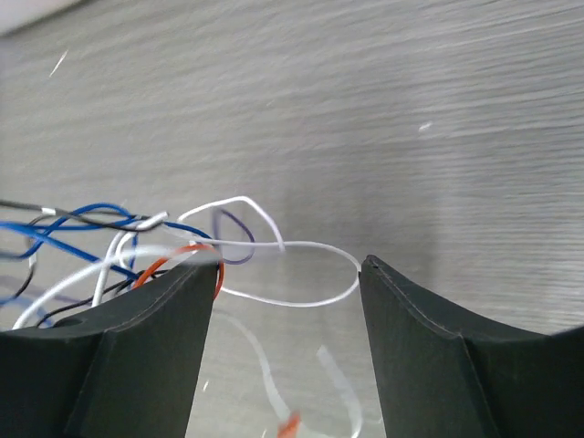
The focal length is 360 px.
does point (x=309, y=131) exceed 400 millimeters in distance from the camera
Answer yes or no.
no
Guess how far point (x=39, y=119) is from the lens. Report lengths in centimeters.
32 centimeters
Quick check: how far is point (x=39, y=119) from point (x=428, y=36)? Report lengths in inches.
13 inches
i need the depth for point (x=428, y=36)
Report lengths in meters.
0.18 meters
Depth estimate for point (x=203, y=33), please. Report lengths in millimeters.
240 millimeters
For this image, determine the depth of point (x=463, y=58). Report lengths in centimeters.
17 centimeters
